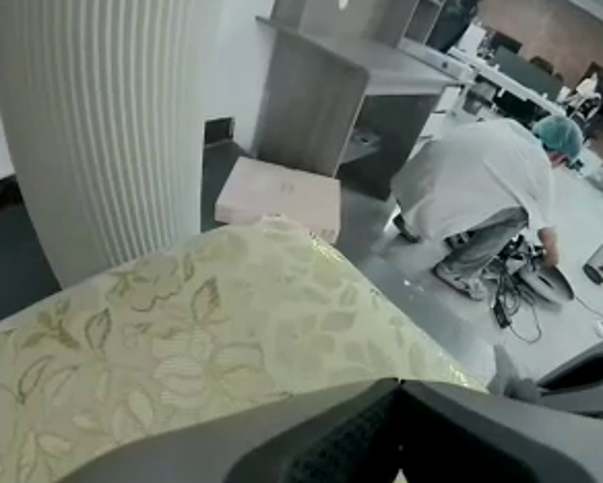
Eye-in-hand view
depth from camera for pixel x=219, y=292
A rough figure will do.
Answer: Measured from the camera, pixel x=219, y=292 is 0.20 m away.
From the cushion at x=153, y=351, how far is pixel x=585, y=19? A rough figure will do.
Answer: The segment joining the cushion at x=153, y=351 and pixel x=585, y=19 has a length of 6.22 m.
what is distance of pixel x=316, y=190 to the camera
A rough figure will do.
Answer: From where the picture was taken, pixel x=316, y=190 is about 0.94 m away.
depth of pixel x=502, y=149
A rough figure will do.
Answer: The photo places pixel x=502, y=149 at a depth of 0.95 m.
